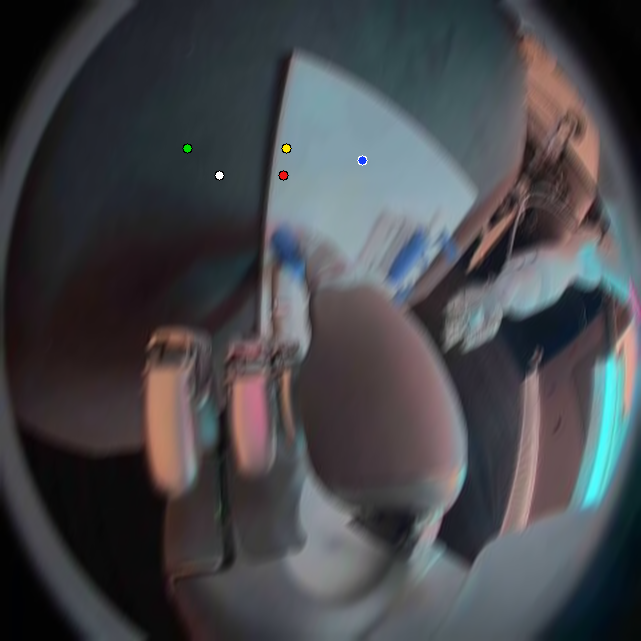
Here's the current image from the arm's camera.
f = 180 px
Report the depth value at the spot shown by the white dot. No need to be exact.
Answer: 3 inches.
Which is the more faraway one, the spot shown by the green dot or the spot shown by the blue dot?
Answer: The spot shown by the blue dot.
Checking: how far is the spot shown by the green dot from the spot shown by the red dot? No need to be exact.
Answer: 2 inches.
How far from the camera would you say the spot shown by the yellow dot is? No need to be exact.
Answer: 3 inches.
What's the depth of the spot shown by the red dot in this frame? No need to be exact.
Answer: 3 inches.
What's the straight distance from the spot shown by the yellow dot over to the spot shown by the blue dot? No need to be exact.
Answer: 2 inches.
